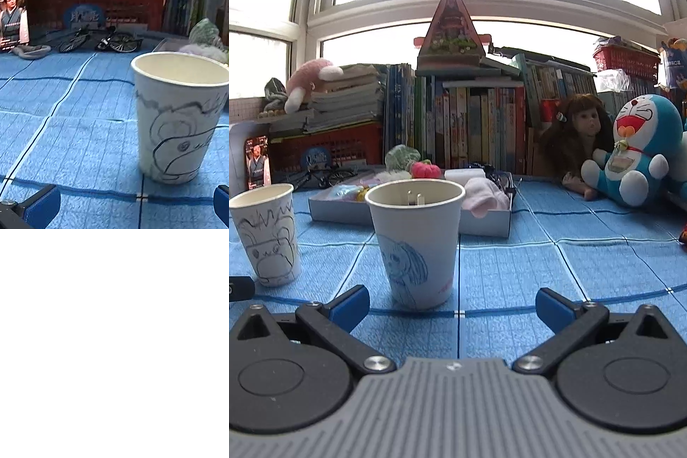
Operator: does the black-sketch cup at <180, 118> sit further than 10 inches away from the lens
Write 1 for yes and 0 for no.
Robot: 0
Operator: Where along the depth axis is the spot at pixel <210, 13>, counting from the camera? A rough figure will do. Answer in a sentence.
Robot: The photo places the spot at pixel <210, 13> at a depth of 23 inches.
Operator: Determine whether the spot at pixel <87, 91> is located at a distance greater than 30 inches from the camera. Write 1 for yes and 0 for no.
Robot: 0
Operator: Say how much deeper the spot at pixel <227, 15> sits than the spot at pixel <111, 217>. A rough figure will do. Answer in a sentence.
Robot: Behind the spot at pixel <111, 217>, at a greater camera distance, sits the spot at pixel <227, 15>, by 16 inches.
Operator: Need the closer of the spot at pixel <116, 141> and the spot at pixel <162, 166> to the camera. Answer in a sentence.
Robot: Between the spot at pixel <116, 141> and the spot at pixel <162, 166>, the one closer to the camera is the spot at pixel <162, 166>.
Operator: How far away does the spot at pixel <170, 227> sit from the point where this was shot? A rough figure will do. Answer in a sentence.
Robot: Along the camera's viewing axis, the spot at pixel <170, 227> is 6 inches out.
Operator: what's the real distance the spot at pixel <116, 141> to the spot at pixel <170, 227>
A rough figure will do. Answer in a sentence.
Robot: A string stretched from the spot at pixel <116, 141> to the spot at pixel <170, 227> would measure 4 inches.
Operator: How far are the black-sketch cup at <180, 118> and the spot at pixel <210, 13> from each other? A rough figure will do. Answer in a sentence.
Robot: The actual distance between the black-sketch cup at <180, 118> and the spot at pixel <210, 13> is close to 21 inches.
